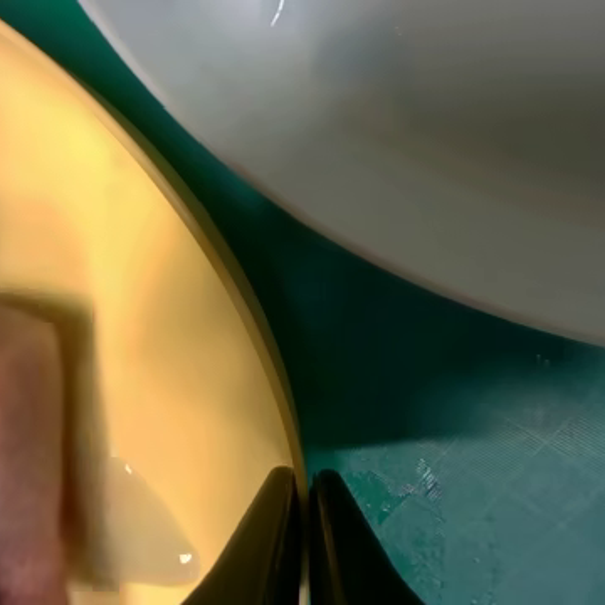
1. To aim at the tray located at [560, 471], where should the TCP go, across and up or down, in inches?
right by 1.8, up by 0.1
